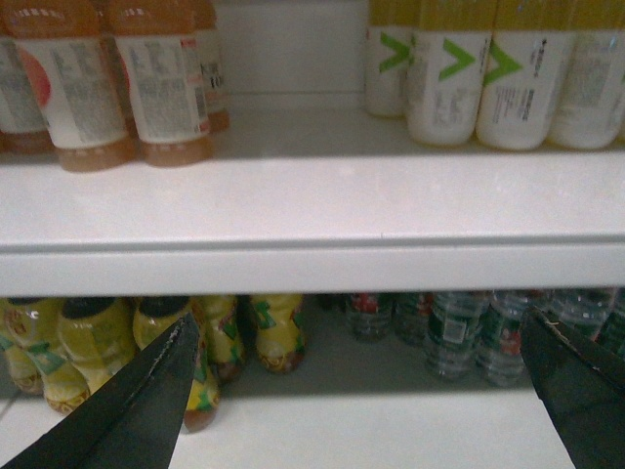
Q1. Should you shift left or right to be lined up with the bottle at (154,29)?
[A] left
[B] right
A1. [A]

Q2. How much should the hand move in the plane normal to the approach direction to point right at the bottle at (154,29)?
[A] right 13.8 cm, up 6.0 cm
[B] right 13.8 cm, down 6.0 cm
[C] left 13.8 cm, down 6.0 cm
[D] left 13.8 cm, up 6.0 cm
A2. [D]

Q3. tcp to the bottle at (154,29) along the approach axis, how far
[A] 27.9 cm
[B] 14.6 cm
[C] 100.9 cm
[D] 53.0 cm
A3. [A]

